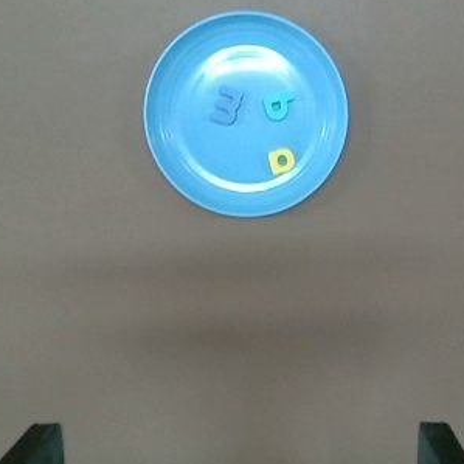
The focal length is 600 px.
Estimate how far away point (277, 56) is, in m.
0.591
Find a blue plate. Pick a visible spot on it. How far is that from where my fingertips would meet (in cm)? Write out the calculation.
Where the fingertips would meet: pixel (243, 435), depth ≈ 16.4 cm
Blue plate: pixel (247, 104), depth ≈ 59.9 cm
Ahead = object depth - fingertip depth = 59.9 - 16.4 = 43.5 cm
Right of the fingertips ≈ -2.3 cm
Down from the fingertips ≈ -16.5 cm
Total distance = √(ahead² + right² + down²) = √(43.5² + (-2.3)² + (-16.5)²) = 46.6 cm
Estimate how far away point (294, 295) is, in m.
0.644
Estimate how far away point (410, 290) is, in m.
0.648
